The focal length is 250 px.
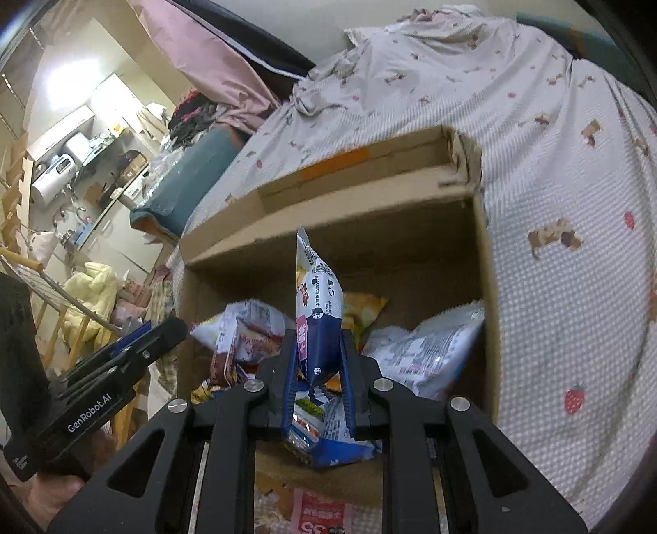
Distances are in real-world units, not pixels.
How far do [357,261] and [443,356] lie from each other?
13.0 cm

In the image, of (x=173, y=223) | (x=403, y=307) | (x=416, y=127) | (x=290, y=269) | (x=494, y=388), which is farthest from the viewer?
(x=173, y=223)

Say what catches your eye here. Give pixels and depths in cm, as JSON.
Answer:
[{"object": "slim white-and-navy foil snack pouch", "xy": [318, 304], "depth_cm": 11.3}]

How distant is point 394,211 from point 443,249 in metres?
0.079

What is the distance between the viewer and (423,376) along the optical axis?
0.117 meters

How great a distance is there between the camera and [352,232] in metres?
0.172

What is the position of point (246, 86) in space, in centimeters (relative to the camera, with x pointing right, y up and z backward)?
(-29.1, 75.9, -79.4)

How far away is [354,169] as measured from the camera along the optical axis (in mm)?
305

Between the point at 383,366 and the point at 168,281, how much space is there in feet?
0.524

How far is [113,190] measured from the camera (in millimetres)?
1988

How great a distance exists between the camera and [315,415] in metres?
0.145

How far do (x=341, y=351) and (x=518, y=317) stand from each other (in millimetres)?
194

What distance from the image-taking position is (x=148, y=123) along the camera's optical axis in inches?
79.96

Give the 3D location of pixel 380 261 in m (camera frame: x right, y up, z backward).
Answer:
(0.057, 0.011, -0.227)

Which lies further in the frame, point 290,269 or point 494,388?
point 290,269

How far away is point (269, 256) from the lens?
220 millimetres

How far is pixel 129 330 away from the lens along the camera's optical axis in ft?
4.111

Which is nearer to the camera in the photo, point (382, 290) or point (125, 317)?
point (382, 290)
